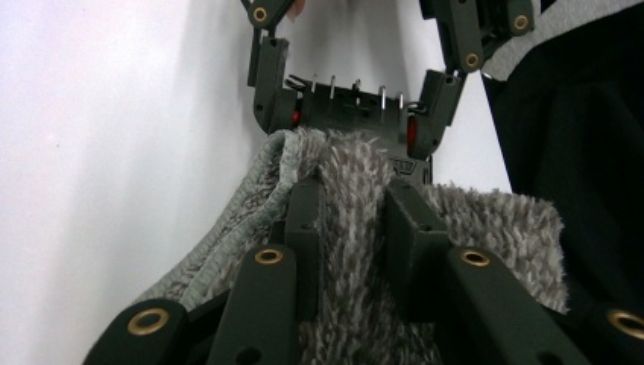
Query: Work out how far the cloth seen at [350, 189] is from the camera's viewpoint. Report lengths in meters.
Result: 0.092 meters.
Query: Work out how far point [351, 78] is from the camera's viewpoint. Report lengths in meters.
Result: 0.184 meters.
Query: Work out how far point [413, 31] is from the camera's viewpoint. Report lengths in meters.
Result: 0.204 meters.
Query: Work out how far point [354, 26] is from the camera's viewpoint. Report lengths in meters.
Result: 0.197 meters.
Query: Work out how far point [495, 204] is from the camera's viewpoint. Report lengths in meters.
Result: 0.094 meters.
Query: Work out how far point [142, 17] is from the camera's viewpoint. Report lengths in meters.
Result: 0.177 meters.
